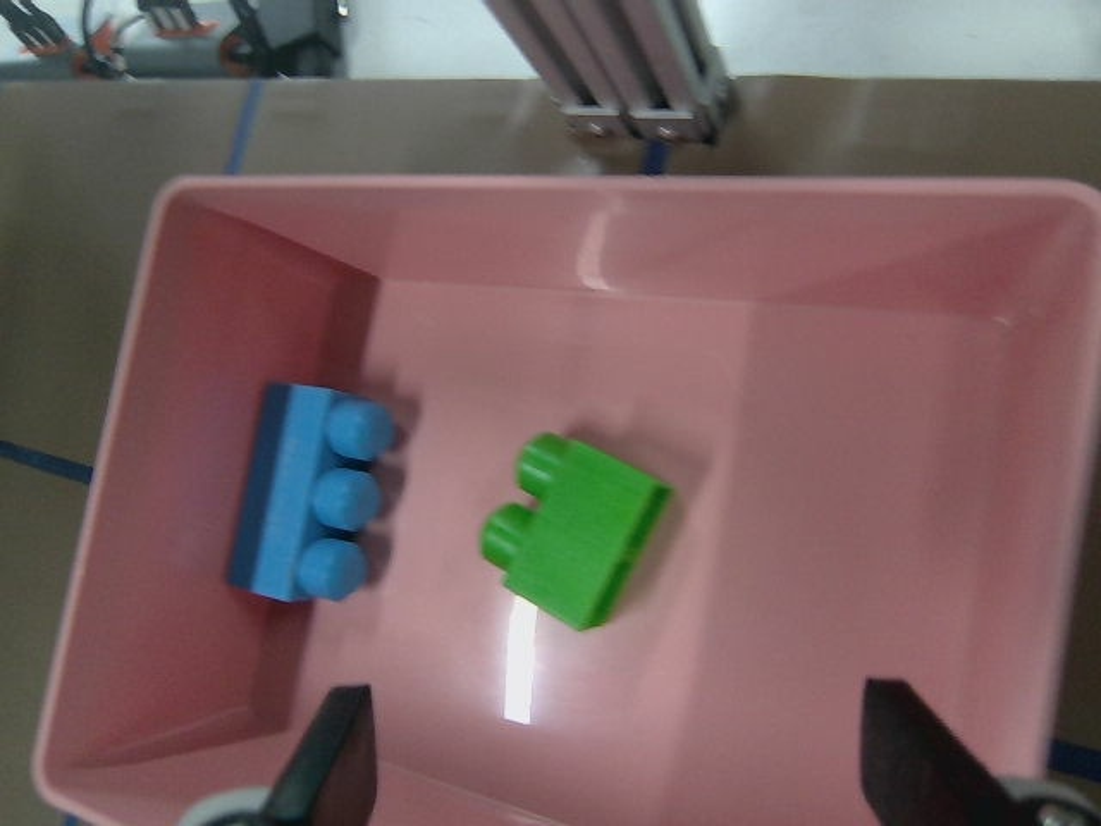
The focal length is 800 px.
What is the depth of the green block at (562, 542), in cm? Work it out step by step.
Real span ≈ 6.3 cm
Edge pixels: (531, 603), (608, 455)
Span in the image = √((608 - 531)² + (603 - 455)²) = 167 px
Distance = focal length · real span / span in the image = 800 · 6.3 / 167 = 30.2 cm
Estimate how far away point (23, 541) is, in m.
0.472
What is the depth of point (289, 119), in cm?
43.5
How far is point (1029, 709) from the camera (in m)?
0.190
